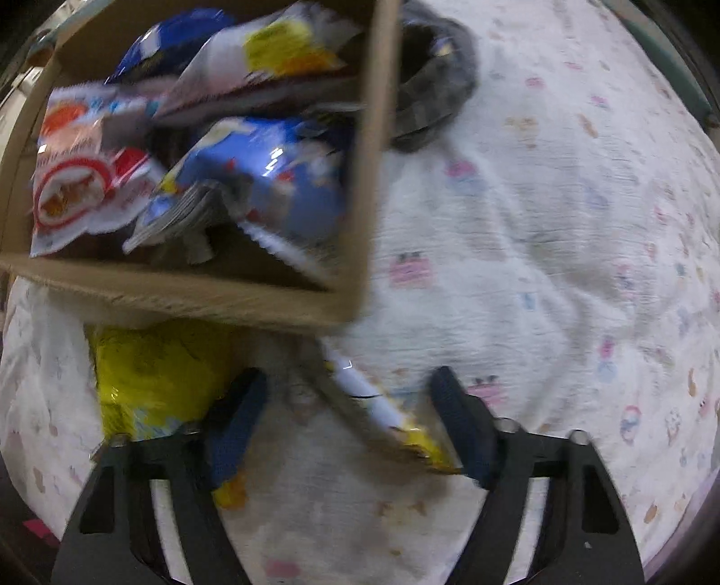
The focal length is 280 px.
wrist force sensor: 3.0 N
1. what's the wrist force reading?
3.0 N
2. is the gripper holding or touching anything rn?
It doesn't look like it's holding anything; the fingers are open with a slim packet lying between them.
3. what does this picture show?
A wrist-camera view of a two-finger gripper over a white printed cloth, with a cardboard box of colorful packets and a couple more packets lying outside it.
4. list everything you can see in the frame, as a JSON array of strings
["open cardboard box", "assorted snack-style packets in the box", "yellow packet", "slim shiny packet with a yellow end", "dark grey crumpled item", "white cloth with small colorful prints", "two black gripper fingers"]
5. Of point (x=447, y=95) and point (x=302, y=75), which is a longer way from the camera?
point (x=447, y=95)
